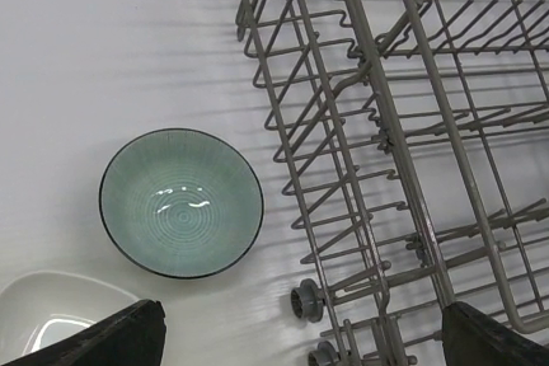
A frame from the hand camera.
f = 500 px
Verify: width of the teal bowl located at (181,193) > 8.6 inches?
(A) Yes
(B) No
B
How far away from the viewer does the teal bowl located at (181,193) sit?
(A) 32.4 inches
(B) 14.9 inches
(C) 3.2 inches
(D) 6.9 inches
B
